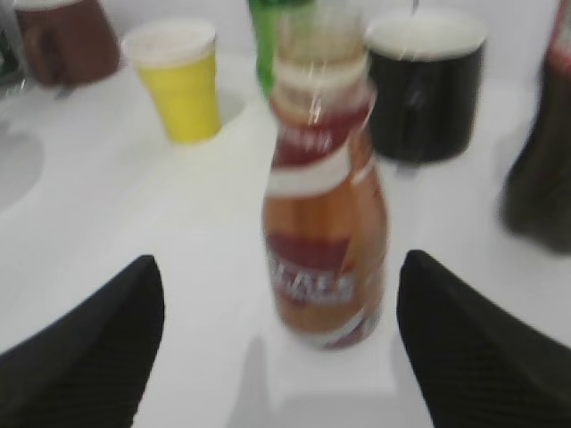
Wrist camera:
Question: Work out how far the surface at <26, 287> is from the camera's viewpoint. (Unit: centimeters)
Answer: About 32.8 centimeters from the camera.

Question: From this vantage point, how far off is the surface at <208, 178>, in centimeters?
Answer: Around 38.2 centimeters.

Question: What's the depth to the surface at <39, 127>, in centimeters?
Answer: The surface at <39, 127> sits about 50.3 centimeters away.

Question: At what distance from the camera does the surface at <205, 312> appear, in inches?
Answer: It's roughly 11.2 inches from the lens.

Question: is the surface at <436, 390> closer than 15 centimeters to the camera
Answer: yes

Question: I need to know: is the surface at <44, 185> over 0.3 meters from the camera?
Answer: yes

